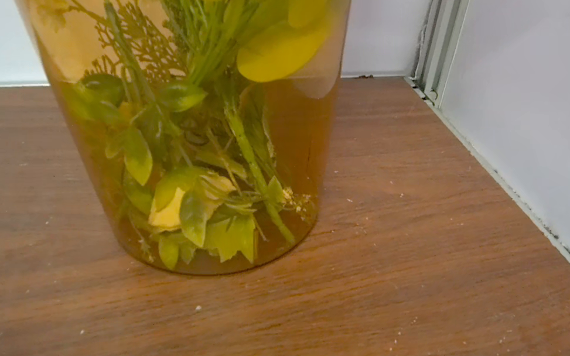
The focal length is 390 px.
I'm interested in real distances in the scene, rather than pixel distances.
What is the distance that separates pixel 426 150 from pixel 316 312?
0.22 meters

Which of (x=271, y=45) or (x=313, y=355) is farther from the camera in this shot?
(x=313, y=355)

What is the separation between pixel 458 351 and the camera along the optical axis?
0.20m

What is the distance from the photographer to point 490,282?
0.803ft

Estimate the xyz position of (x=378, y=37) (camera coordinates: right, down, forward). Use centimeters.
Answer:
(11.6, -15.6, 48.6)

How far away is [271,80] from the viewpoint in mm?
185

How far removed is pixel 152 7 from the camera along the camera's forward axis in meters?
0.16

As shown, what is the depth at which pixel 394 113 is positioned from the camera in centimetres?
43.3

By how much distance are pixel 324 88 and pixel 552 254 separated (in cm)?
21.3

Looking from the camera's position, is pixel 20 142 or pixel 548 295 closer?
pixel 548 295

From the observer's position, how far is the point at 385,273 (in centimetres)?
24.7

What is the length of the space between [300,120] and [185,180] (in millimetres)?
65

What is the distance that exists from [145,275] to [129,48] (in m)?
0.12

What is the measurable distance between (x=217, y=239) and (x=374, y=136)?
0.22 metres

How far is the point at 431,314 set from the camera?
22.2cm

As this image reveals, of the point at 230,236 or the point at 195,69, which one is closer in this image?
the point at 195,69

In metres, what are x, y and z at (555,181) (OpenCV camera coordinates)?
(0.229, 0.003, 0.312)

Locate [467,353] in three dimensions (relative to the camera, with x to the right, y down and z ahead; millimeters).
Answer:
(102, 91, 202)

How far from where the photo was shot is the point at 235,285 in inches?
9.22

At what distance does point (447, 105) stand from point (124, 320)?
1.331 ft

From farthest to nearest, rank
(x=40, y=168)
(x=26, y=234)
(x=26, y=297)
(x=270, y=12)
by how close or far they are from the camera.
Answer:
1. (x=40, y=168)
2. (x=26, y=234)
3. (x=26, y=297)
4. (x=270, y=12)

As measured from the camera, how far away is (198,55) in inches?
6.81

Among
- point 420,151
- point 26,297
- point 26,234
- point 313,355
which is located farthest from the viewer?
point 420,151
